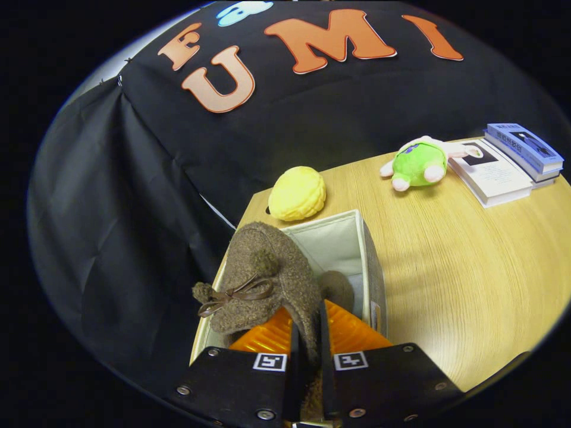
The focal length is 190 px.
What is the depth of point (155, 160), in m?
0.61
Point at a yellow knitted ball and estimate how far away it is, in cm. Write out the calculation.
Location: (296, 194)
Edges: (270, 194), (326, 194)
Size in the image = 326 − 270 = 56 px
Real size ≈ 14.5 cm
Distance from the camera = focal length × real size / size in the image = 190 × 14.5 / 56 = 49.2 cm
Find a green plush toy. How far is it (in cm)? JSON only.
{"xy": [420, 163], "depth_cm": 33.2}
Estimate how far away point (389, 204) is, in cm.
42.0
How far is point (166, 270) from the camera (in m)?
0.64
